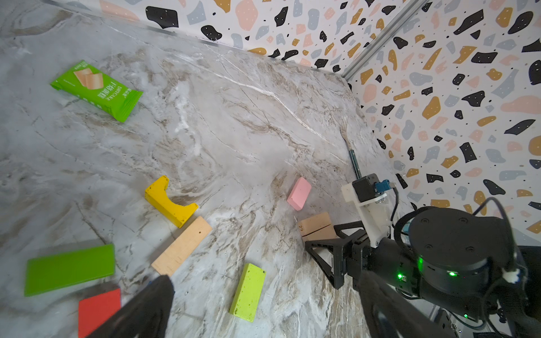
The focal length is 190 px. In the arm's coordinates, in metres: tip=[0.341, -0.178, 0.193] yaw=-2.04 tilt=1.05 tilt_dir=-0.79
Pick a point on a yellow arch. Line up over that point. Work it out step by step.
Yellow arch: at (167, 203)
Where the gripper would land: (191, 289)
Offset right in the picture: about -0.050 m
Offset up in the picture: about 0.087 m
Picture right, in the arm's axes = (cos(yaw), sin(yaw)) = (cos(-2.04), sin(-2.04)) = (-0.452, -0.892)
Picture up, in the arm's axes = (-sin(yaw), cos(yaw)) = (0.892, -0.452)
Move = offset right * picture right + offset up * picture up = -0.050 * (-0.452, -0.892) + 0.087 * (0.892, -0.452) = (0.100, 0.005) m
Target = tip + move = (0.341, -0.178) + (0.100, 0.005) = (0.441, -0.173) m
Distance to move = sqrt(0.100^2 + 0.005^2) = 0.100 m
Already lined up (within 0.02 m)? 0.100 >= 0.02, so no
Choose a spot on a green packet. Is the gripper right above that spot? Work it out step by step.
Green packet: at (96, 89)
Where the gripper would land: (191, 289)
Offset right in the picture: about -0.165 m
Offset up in the picture: about 0.219 m
Picture right, in the arm's axes = (cos(yaw), sin(yaw)) = (cos(-2.04), sin(-2.04)) = (-0.452, -0.892)
Picture up, in the arm's axes = (-sin(yaw), cos(yaw)) = (0.892, -0.452)
Move = offset right * picture right + offset up * picture up = -0.165 * (-0.452, -0.892) + 0.219 * (0.892, -0.452) = (0.270, 0.048) m
Target = tip + move = (0.341, -0.178) + (0.270, 0.048) = (0.611, -0.130) m
Distance to move = sqrt(0.270^2 + 0.048^2) = 0.274 m
Lined up (within 0.02 m)? 0.274 >= 0.02, so no
